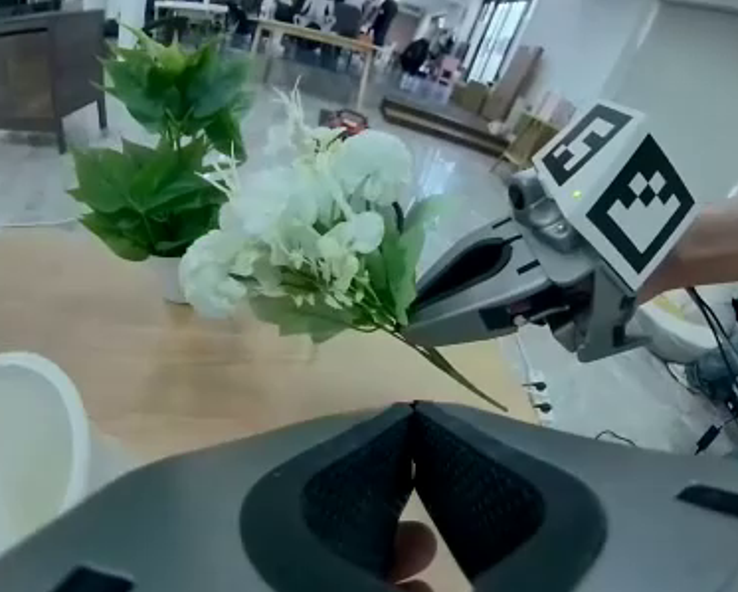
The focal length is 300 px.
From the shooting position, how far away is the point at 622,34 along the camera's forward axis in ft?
5.737

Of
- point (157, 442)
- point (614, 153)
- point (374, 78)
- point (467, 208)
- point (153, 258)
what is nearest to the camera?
point (614, 153)

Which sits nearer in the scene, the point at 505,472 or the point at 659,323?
the point at 505,472

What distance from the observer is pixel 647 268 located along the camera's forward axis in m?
0.113

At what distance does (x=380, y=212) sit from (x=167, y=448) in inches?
12.65

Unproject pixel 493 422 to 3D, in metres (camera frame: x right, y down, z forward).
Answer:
(0.038, 0.041, 0.088)

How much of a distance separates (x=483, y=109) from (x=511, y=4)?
90.37 inches

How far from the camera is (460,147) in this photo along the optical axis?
2981mm

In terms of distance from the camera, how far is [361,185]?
0.132 metres

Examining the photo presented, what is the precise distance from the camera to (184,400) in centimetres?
31.2

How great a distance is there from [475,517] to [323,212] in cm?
13.0

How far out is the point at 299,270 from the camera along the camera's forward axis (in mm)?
153

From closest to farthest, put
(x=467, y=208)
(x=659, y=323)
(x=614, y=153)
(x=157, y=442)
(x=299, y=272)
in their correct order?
1. (x=614, y=153)
2. (x=299, y=272)
3. (x=157, y=442)
4. (x=659, y=323)
5. (x=467, y=208)

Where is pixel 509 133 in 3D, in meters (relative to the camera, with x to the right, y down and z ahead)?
(1.833, -2.135, 3.304)

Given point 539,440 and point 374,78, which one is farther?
point 374,78

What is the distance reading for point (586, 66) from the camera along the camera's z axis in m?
2.248

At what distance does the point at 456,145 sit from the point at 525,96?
1.548 meters

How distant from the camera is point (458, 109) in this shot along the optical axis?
143.37 inches

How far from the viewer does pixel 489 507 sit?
0.070 meters

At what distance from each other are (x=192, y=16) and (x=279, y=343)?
393.8 cm

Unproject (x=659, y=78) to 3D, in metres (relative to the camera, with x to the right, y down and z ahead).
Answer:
(2.754, -2.028, 1.586)

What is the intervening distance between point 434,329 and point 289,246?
9.8 centimetres

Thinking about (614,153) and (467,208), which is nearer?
(614,153)
